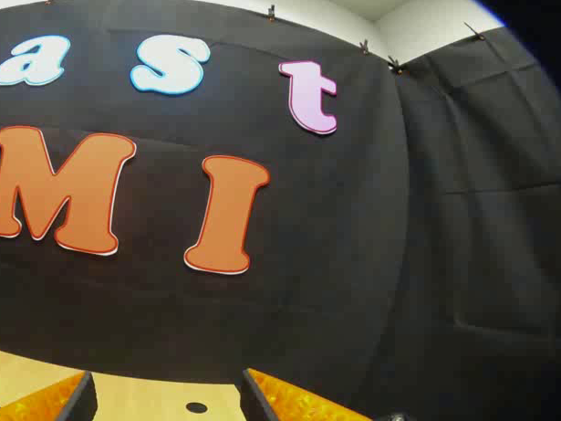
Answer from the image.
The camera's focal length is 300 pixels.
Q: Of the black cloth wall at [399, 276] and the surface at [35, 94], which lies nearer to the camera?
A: The surface at [35, 94].
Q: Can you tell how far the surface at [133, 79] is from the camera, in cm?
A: 56.8 centimetres.
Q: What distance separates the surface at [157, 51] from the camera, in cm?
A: 59.8 centimetres.
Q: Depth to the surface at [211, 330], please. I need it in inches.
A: 25.3 inches.
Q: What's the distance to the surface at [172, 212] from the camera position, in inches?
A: 23.5 inches.
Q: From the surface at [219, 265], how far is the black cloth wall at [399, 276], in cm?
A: 63.6 centimetres.
